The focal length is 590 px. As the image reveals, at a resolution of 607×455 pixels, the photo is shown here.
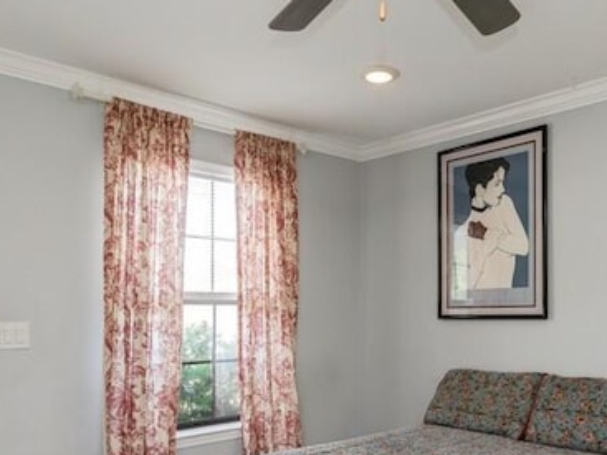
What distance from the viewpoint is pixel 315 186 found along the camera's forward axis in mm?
4261

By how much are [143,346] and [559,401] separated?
2.23m

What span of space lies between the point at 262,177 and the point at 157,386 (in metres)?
1.45

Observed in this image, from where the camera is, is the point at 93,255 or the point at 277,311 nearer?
the point at 93,255

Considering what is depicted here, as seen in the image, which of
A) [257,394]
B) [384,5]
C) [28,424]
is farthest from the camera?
[257,394]

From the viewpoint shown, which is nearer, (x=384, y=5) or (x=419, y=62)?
(x=384, y=5)

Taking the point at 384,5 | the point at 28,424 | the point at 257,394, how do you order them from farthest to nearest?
the point at 257,394 > the point at 28,424 > the point at 384,5

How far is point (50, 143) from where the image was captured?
3.15m

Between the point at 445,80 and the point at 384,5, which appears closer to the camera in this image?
the point at 384,5

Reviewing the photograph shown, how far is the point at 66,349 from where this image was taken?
309 cm

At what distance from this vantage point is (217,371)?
372cm

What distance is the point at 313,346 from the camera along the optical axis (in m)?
4.10

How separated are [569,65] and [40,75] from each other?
2.63 meters

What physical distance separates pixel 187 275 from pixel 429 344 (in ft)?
5.45

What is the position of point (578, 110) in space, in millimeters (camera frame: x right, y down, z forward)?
(1548, -659, 3277)

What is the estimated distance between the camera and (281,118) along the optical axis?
3895mm

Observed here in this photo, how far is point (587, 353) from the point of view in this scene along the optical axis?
10.1 feet

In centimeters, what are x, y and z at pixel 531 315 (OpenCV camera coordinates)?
(134, 51, 334)

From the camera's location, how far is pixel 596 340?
305 cm

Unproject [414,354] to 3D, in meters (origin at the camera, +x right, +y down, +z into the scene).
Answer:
(0.78, 0.89, 4.03)

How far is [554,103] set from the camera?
334cm

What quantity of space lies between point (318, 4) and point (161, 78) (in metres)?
1.60

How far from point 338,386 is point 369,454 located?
4.68ft
